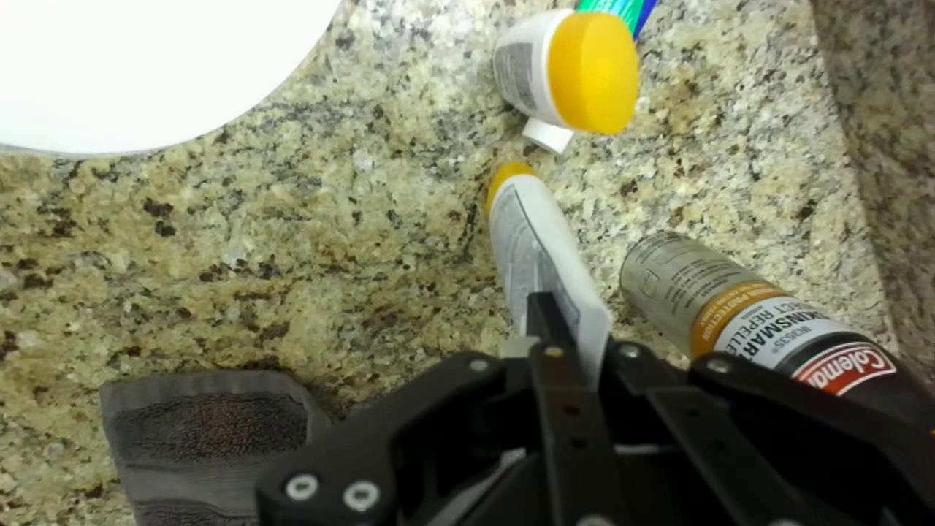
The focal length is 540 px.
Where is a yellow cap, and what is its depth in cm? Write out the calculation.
Position in the image: (592, 50)
Edges: (548, 73), (637, 73)
Apparent size = 637 − 548 = 89 px
Actual size ≈ 2.9 cm
Depth = focal length × actual size ÷ apparent size = 540 × 2.9 ÷ 89 = 17.6 cm
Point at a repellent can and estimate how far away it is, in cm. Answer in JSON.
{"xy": [716, 307], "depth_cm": 23.7}
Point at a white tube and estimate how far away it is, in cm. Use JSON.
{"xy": [540, 267], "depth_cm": 17.1}
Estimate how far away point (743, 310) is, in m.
0.226
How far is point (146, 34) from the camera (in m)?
0.236
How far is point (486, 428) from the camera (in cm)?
12.2
